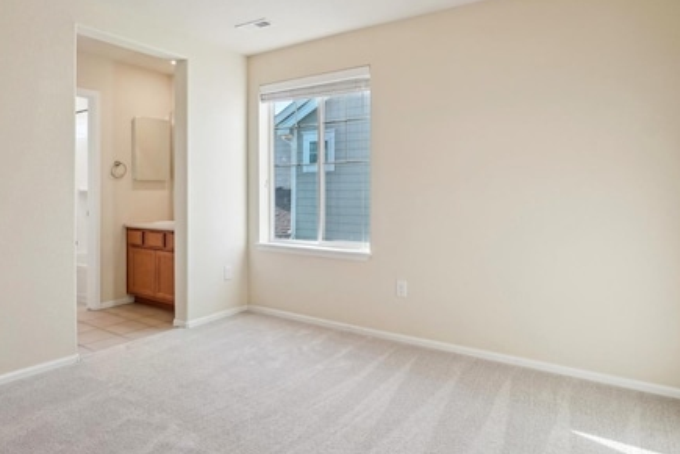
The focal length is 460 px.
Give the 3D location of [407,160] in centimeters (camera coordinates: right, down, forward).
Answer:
(53, -53, 363)

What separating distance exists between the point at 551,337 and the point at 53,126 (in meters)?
3.60

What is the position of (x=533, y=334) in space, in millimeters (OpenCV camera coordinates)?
(1297, 710, 3171)

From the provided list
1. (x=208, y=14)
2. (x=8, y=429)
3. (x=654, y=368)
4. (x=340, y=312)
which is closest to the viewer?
(x=8, y=429)

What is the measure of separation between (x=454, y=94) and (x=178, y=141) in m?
2.38

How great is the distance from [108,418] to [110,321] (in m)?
2.09

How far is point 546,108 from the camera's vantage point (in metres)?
3.02

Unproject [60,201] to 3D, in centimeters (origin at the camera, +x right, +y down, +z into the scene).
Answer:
(-191, -18, 312)

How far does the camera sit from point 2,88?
2787mm

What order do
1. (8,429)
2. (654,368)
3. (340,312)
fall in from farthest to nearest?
(340,312) → (654,368) → (8,429)

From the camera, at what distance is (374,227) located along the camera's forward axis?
3.85 meters

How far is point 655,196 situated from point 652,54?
32.6 inches

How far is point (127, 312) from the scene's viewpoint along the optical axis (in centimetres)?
470

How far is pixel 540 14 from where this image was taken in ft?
9.81

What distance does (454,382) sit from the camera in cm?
296

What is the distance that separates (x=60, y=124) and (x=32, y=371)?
64.3 inches

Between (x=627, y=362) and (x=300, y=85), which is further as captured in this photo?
(x=300, y=85)

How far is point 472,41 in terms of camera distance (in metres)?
3.26

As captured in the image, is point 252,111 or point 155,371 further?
point 252,111

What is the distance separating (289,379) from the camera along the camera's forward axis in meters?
3.00

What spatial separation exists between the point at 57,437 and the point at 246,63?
3.51 metres

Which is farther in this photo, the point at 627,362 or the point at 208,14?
the point at 208,14

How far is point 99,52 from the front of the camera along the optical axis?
14.7 feet
